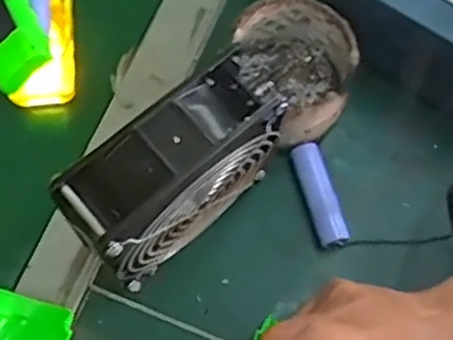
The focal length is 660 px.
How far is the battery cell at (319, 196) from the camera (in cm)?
41.5
